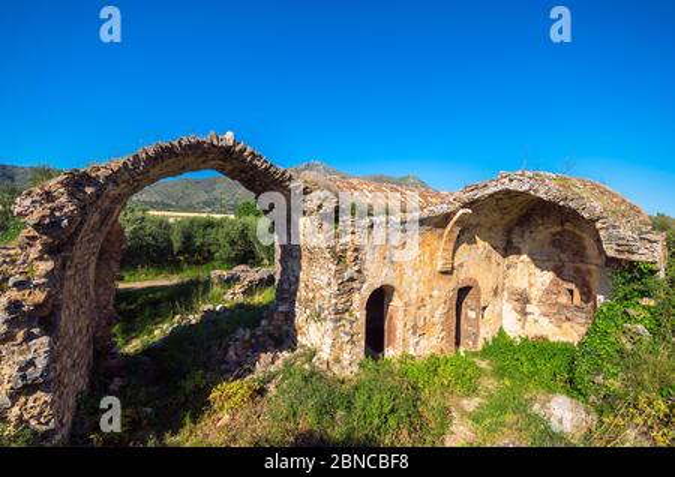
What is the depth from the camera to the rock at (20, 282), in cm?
502.7
